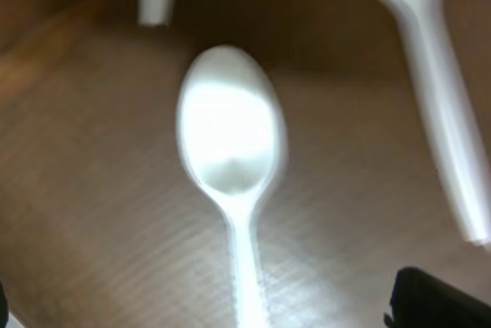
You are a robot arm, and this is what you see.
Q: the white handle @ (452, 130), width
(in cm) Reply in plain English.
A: To fit around the white handle @ (452, 130), the fingers should spread 1.8 centimetres.
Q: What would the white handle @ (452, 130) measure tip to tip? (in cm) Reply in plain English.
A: Physically, the white handle @ (452, 130) is about 10.1 centimetres in length.
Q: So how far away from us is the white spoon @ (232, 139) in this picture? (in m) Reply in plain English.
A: From the viewpoint of this photo, the white spoon @ (232, 139) is 0.164 metres away.
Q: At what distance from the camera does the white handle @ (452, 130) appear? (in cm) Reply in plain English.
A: From where the picture was taken, the white handle @ (452, 130) is about 15.9 centimetres away.
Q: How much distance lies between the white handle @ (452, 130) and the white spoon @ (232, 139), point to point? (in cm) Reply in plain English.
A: The real-world distance between the white handle @ (452, 130) and the white spoon @ (232, 139) is approximately 8.5 centimetres.
